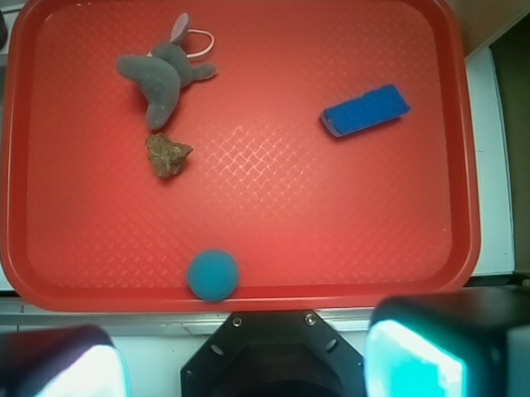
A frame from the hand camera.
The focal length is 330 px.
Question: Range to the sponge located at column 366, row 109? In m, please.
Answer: 0.281m.

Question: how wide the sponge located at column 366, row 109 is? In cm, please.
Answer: 2.8cm.

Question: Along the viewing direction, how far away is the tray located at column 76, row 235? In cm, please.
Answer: 28.5cm.

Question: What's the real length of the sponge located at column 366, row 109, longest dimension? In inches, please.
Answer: 2.9in.

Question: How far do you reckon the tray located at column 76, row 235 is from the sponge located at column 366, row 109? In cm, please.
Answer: 27.4cm.

